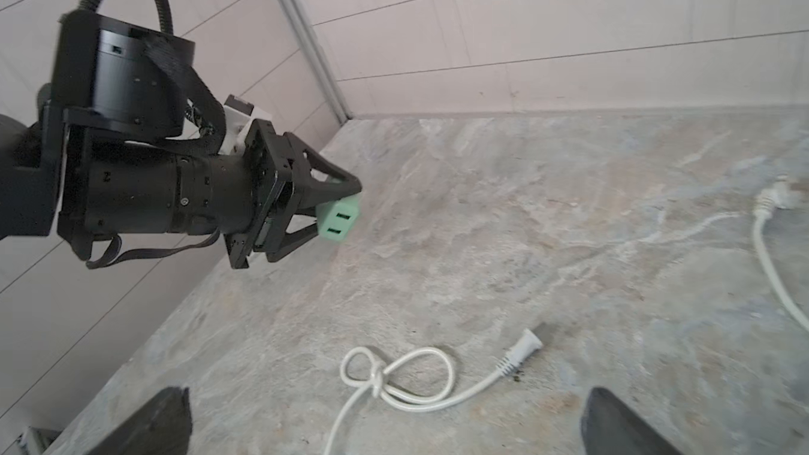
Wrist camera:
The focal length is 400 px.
Q: need to line the fingers up with the green plug, which way, left or right? Format: JSON
A: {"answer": "left"}
Q: After going 0.5 meters forward, am I still short of the green plug? Format: JSON
A: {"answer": false}
